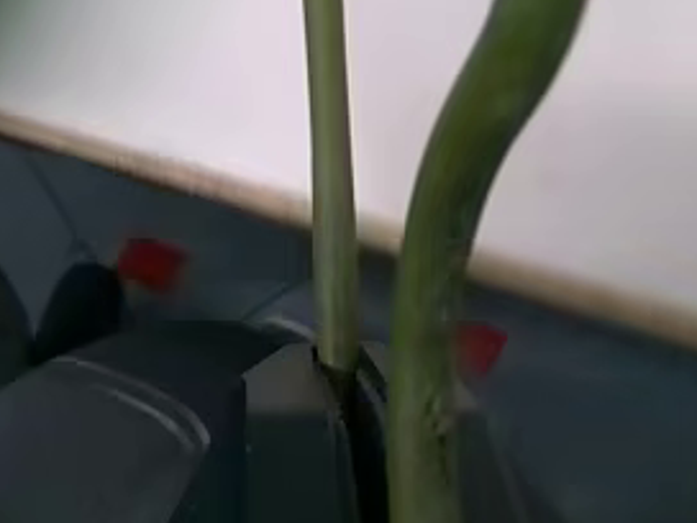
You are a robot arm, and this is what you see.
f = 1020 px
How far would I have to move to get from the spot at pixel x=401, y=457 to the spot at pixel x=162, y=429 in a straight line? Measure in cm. approx 27.3 cm
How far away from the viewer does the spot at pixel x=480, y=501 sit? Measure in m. 0.069 m from the camera.
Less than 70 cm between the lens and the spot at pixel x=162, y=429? Yes
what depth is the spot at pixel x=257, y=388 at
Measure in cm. That's 8.1 cm.
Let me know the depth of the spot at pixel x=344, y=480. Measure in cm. 7.1 cm.
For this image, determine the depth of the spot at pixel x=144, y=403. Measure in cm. It's 33.2 cm away.
